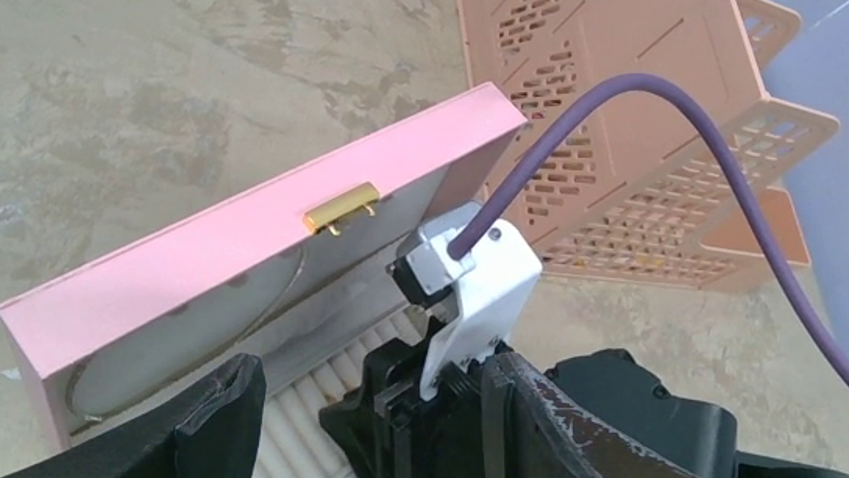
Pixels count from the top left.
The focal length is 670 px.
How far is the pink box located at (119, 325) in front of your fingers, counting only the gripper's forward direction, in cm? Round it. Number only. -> 4
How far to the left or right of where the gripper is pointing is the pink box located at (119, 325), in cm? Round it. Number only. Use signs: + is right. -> -8
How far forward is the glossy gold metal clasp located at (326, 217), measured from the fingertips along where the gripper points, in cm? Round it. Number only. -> 9
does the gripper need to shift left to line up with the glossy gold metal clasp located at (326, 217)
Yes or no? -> yes
